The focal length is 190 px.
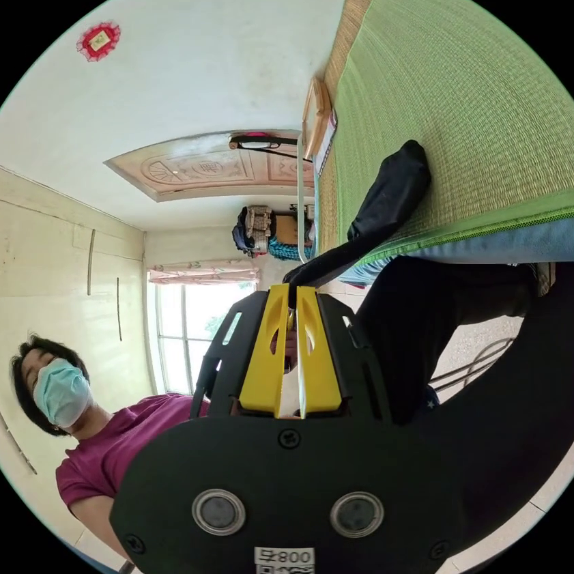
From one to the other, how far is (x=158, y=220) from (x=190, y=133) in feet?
7.64

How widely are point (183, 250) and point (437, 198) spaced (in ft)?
13.06

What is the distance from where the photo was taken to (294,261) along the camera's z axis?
3.51m

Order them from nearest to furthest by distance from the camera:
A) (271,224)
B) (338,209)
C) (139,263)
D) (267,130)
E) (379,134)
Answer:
(379,134) < (338,209) < (267,130) < (271,224) < (139,263)

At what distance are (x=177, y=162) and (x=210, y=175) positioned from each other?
444 mm

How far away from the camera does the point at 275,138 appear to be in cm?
126.3

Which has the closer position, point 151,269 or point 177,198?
point 177,198

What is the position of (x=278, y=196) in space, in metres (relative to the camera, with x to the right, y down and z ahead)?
(-0.123, -1.199, 2.373)

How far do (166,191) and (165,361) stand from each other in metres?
3.77

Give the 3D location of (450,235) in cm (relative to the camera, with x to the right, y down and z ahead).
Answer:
(24.1, -7.8, 21.5)

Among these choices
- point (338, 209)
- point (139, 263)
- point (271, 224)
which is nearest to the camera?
point (338, 209)

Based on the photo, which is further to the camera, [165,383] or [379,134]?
[165,383]

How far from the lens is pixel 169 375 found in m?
3.93

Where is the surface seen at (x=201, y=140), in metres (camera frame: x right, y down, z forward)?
(-0.734, -1.251, 1.261)

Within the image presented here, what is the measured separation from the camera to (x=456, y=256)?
0.765 feet

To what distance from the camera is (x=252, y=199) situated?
2.45 m

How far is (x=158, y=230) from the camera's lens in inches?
133.08

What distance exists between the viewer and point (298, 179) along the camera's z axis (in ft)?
3.84

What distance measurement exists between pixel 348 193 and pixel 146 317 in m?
4.52

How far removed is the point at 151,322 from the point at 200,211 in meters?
2.76

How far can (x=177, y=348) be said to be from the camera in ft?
12.69

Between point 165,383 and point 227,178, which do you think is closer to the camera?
point 227,178

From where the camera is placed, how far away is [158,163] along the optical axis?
1464 millimetres
